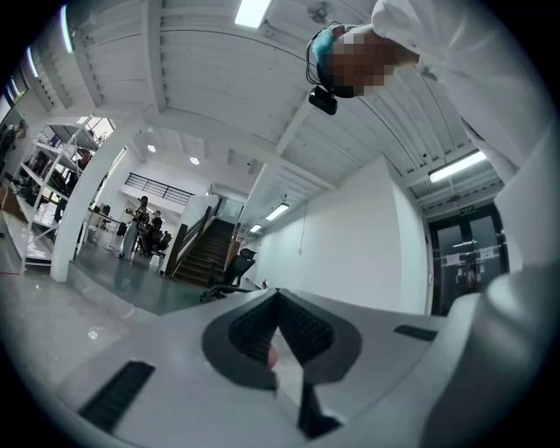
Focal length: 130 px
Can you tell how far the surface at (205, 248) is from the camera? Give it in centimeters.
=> 391.5
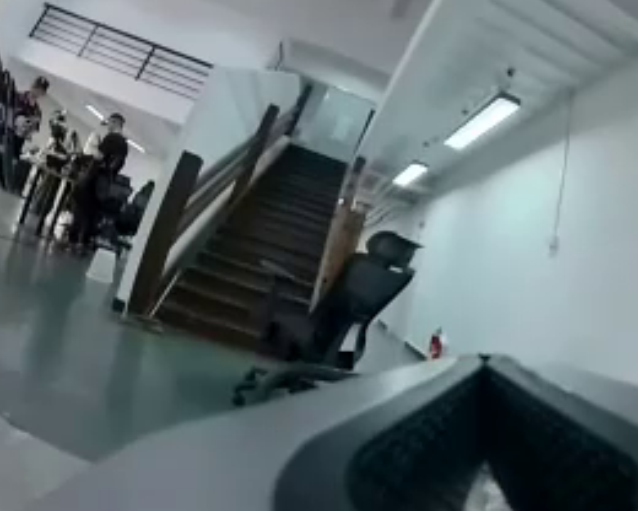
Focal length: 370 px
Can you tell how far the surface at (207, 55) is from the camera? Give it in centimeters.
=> 639.6
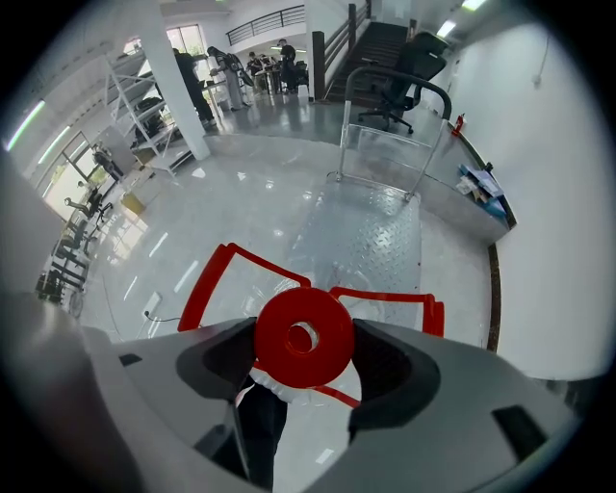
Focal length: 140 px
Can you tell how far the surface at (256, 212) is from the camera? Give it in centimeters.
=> 106.0
